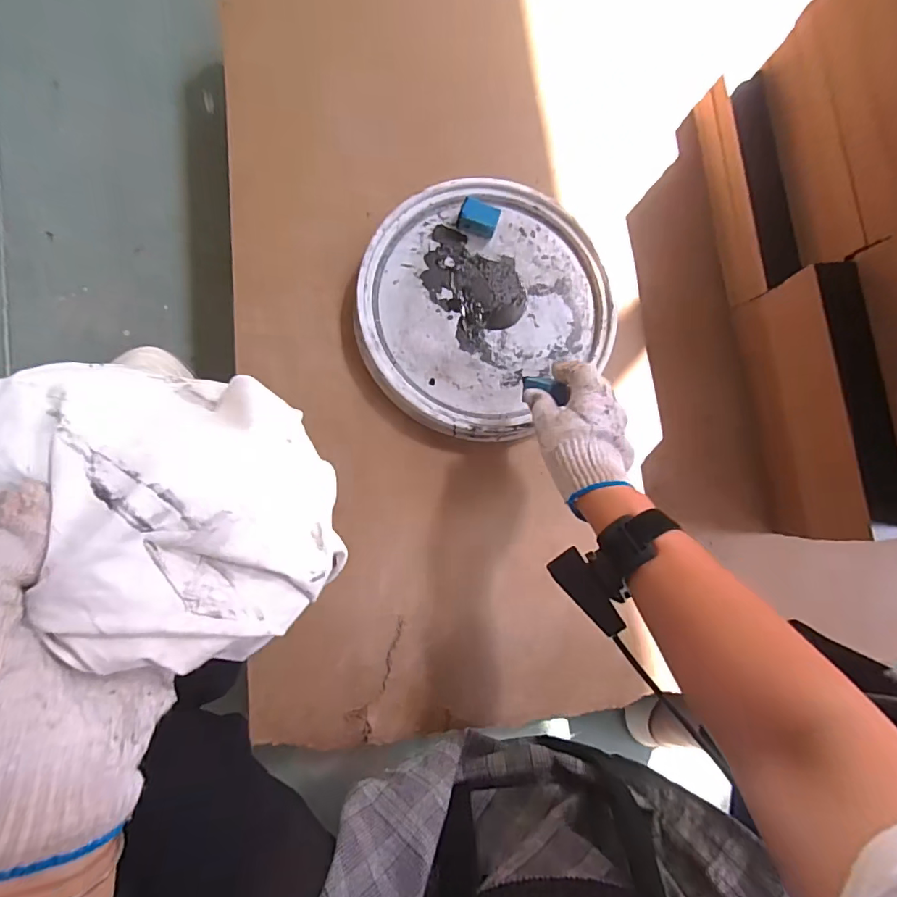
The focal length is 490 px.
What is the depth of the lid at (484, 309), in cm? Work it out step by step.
Endpoints: (353, 316), (617, 316)
Physical size ≈ 29.8 cm
Size in the image = 617 - 353 = 264 px
Distance = focal length * physical size / size in the image = 490 * 29.8 / 264 = 55.3 cm
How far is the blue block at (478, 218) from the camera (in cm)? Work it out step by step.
Endpoints: (458, 212), (497, 225)
Physical size ≈ 4.6 cm
Size in the image = sqrt((497 - 458)^2 + (225 - 212)^2) = 41 px
Distance = focal length * physical size / size in the image = 490 * 4.6 / 41 = 55.0 cm
